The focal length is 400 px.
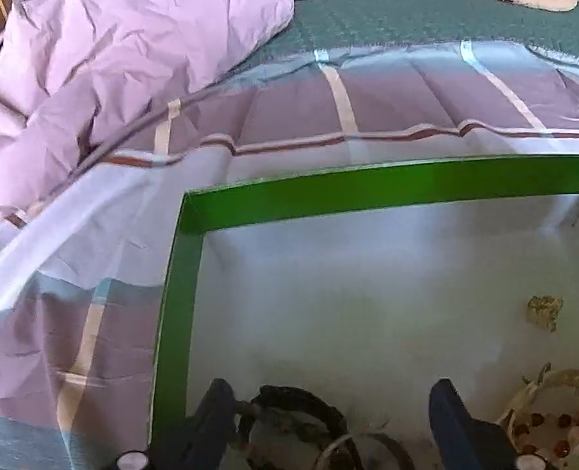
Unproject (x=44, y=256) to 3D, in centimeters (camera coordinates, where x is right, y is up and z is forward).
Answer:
(-21.2, -1.2, 29.8)

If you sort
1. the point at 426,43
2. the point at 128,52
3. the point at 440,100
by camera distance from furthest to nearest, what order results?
the point at 426,43 → the point at 128,52 → the point at 440,100

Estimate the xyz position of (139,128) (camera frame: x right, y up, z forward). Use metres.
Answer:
(-0.167, 0.121, 0.411)

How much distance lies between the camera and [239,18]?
0.482m

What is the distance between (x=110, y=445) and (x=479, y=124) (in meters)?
0.401

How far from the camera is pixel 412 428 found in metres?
0.184

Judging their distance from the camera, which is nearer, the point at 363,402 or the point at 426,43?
the point at 363,402

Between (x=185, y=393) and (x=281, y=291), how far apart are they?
0.099m

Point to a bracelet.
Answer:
[330,468]

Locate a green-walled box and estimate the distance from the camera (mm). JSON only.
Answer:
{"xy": [394, 190], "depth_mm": 228}

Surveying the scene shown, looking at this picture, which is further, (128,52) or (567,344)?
(128,52)

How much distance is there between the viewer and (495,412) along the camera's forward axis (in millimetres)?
179

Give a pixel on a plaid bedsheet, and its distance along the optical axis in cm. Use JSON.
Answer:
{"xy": [394, 99], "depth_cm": 39.8}

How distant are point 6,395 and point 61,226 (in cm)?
15.5

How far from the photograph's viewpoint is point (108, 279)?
283 millimetres

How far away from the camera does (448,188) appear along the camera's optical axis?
225 mm

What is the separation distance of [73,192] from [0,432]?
0.730 feet

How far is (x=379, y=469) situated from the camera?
0.559ft

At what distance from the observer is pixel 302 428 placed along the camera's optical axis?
189 millimetres

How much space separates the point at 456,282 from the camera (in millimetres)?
238
